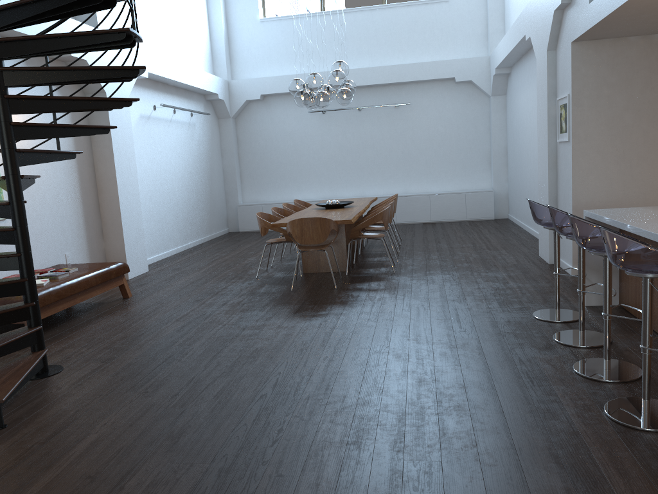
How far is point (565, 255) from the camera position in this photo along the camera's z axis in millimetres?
6654

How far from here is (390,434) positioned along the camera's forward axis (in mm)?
2983

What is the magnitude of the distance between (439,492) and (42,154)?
3824 mm

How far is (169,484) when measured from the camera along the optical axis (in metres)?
2.65

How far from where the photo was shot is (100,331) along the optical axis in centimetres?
537

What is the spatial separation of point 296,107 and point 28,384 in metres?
9.64

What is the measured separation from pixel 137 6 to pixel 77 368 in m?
6.89

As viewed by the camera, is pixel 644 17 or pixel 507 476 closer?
pixel 507 476

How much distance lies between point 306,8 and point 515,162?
18.9 feet

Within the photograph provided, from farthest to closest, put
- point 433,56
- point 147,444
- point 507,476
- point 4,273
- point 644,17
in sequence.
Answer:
1. point 433,56
2. point 4,273
3. point 644,17
4. point 147,444
5. point 507,476

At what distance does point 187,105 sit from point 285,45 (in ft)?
9.40

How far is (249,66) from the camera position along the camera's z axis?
12723 millimetres

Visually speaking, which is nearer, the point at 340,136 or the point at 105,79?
the point at 105,79

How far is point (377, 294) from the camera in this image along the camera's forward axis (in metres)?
6.07

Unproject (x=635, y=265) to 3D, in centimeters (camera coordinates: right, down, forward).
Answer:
(148, 9, 275)

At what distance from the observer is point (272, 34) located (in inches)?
494

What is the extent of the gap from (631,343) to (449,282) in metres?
2.48

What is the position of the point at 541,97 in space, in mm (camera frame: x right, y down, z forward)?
(2639, -1856, 7081)

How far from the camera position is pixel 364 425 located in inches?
122

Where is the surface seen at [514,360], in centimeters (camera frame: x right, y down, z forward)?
(127, 78, 391)

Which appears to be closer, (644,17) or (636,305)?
(636,305)

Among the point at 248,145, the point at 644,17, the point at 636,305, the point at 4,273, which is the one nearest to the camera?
the point at 636,305

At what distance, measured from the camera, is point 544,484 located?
2.45m
